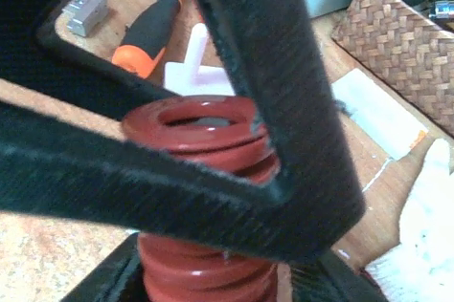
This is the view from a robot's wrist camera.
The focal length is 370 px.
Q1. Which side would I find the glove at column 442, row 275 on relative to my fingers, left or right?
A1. right

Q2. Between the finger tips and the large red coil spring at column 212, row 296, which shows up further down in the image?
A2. the large red coil spring at column 212, row 296

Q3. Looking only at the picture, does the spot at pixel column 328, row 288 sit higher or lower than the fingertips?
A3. lower

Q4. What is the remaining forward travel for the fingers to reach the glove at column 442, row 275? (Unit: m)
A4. approximately 0.128 meters

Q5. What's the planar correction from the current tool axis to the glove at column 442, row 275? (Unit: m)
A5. right 0.164 meters, down 0.158 meters

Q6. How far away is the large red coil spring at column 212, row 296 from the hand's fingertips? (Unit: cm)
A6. approximately 2.6 centimeters

